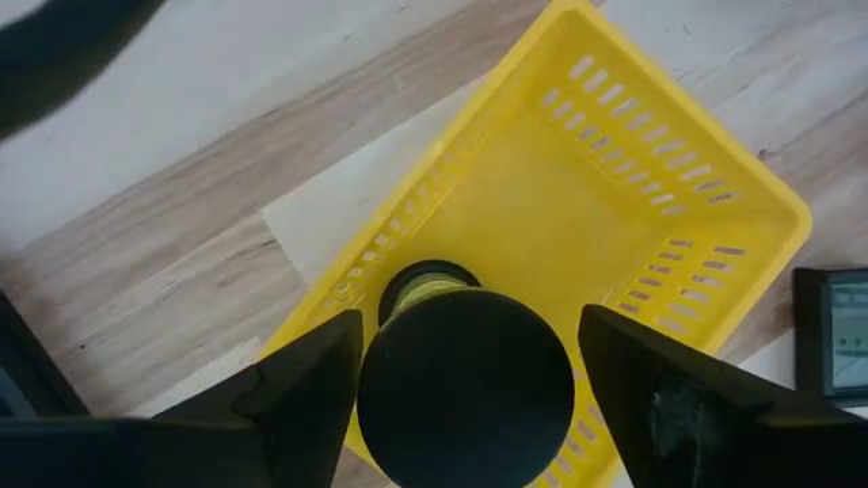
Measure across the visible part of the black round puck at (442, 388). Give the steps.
Physical span ~ 4.5 cm
Edges: (358, 388), (573, 388)
Span in the image = 573 - 358 = 215 px
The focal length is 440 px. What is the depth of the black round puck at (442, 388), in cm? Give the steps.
Distance from the camera = focal length * physical span / span in the image = 440 * 4.5 / 215 = 9.2 cm
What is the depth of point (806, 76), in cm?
20.2
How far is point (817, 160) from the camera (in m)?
0.204
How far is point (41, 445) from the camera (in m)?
0.034
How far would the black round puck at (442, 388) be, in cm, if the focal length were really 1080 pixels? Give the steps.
Distance from the camera = focal length * physical span / span in the image = 1080 * 4.5 / 215 = 22.6 cm
